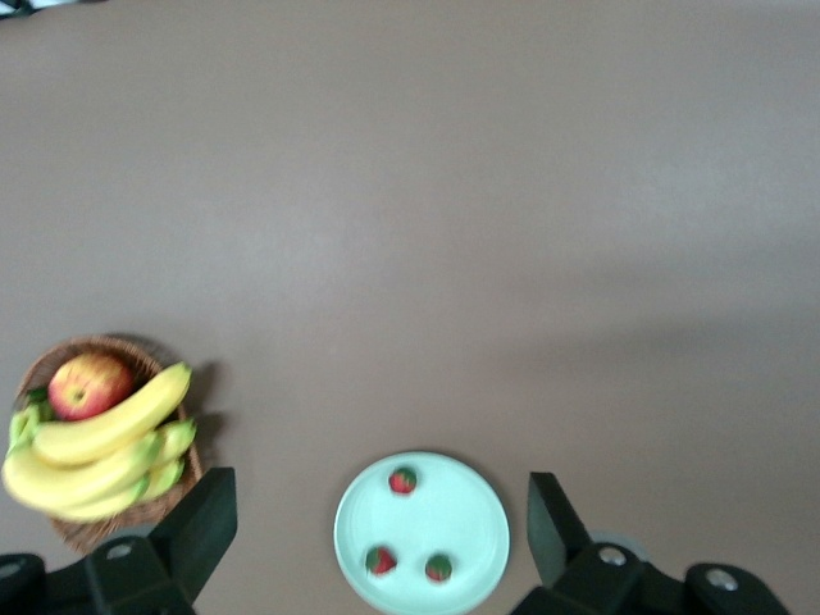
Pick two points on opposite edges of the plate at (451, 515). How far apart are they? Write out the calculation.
Real span ≈ 20.0 cm
Opposite edges: (335, 533), (509, 533)
Span in pixels = 509 - 335 = 174 px
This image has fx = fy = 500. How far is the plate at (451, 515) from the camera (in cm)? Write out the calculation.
Depth = focal length · real span / span in pixels = 500 · 20.0 / 174 = 57.5 cm
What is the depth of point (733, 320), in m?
0.530
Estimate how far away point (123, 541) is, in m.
0.107
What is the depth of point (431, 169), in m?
0.537
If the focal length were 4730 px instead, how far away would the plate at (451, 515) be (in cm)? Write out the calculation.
Depth = focal length · real span / span in pixels = 4730 · 20.0 / 174 = 543.7 cm
